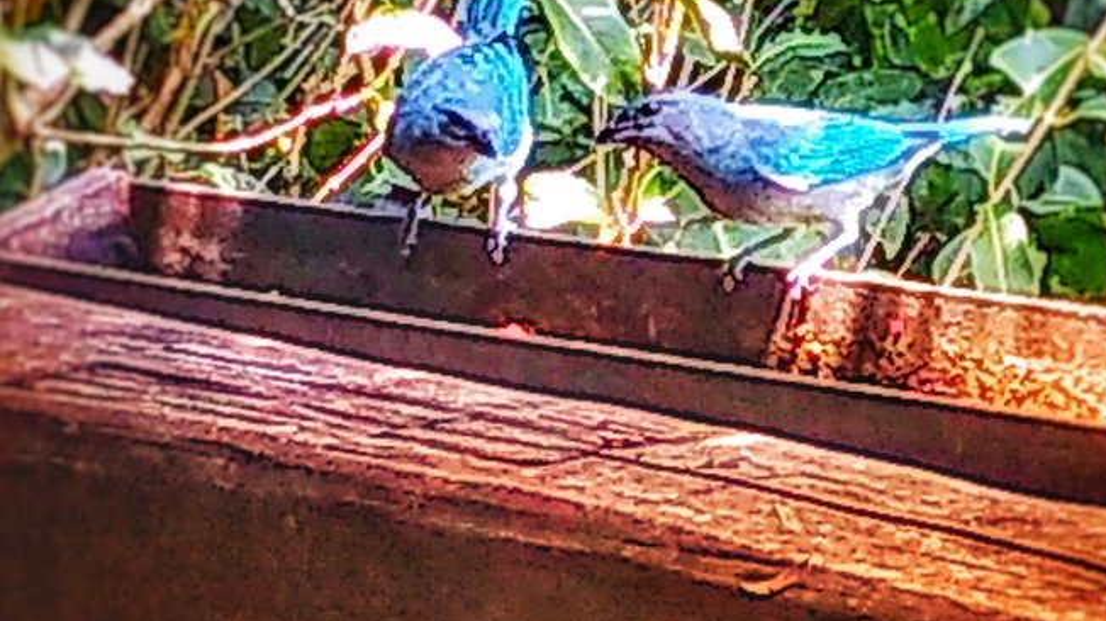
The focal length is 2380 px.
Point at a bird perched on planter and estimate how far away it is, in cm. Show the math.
Pixel: (787, 160)
Opposite edges: (597, 139), (1022, 133)
Apparent span = sqrt((1022 - 597)^2 + (139 - 133)^2) = 425 px
Actual span: about 16.6 cm
Distance from the camera = focal length * actual span / apparent span = 2380 * 16.6 / 425 = 93.0 cm
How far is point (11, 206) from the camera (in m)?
1.098
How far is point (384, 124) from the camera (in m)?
1.000
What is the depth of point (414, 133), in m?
0.987
